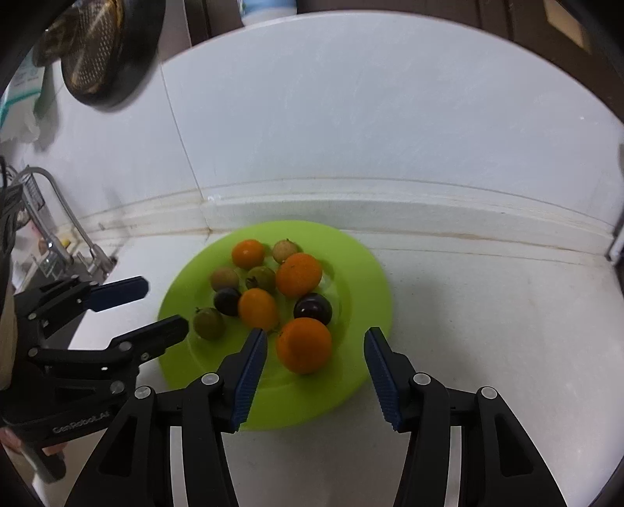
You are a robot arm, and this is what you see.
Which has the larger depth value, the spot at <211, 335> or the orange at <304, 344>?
The more distant is the spot at <211, 335>.

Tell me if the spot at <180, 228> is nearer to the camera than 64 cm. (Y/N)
Y

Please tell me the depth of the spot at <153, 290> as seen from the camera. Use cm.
Roughly 25.4 cm from the viewpoint.

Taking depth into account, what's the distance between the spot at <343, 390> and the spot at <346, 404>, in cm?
Around 2.0 cm.

